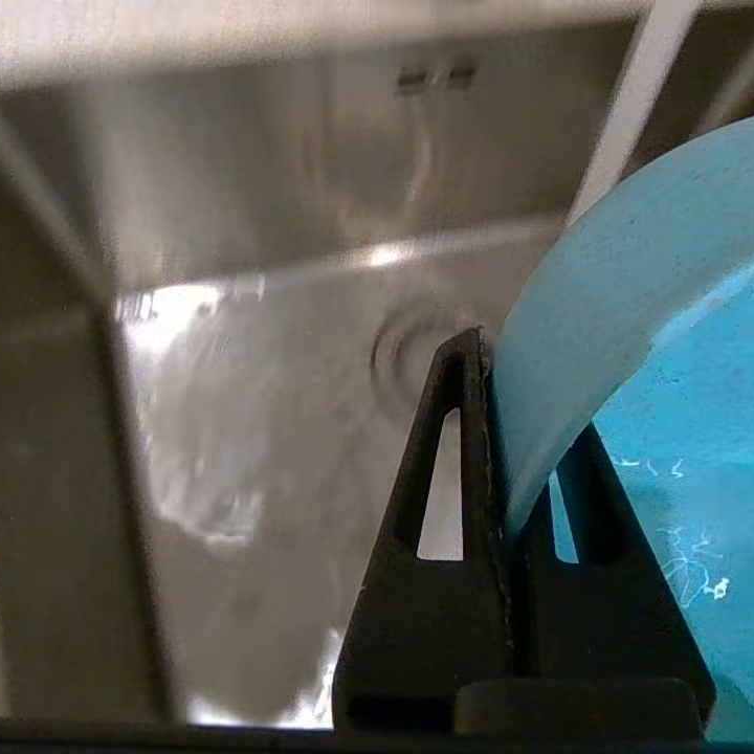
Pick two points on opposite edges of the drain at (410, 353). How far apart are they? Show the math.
Physical span ≈ 9.5 cm
Edges: (376, 399), (448, 302)
Span in pixels = √((448 − 376)² + (399 − 302)²) = 121 px
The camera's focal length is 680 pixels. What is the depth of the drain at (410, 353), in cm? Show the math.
Distance = focal length × physical span ÷ span in pixels = 680 × 9.5 ÷ 121 = 53.4 cm
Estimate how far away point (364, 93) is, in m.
0.398
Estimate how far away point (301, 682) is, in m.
0.420
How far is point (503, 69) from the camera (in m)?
0.418
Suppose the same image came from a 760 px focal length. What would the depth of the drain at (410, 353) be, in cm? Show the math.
Distance = focal length × physical span ÷ span in pixels = 760 × 9.5 ÷ 121 = 59.7 cm
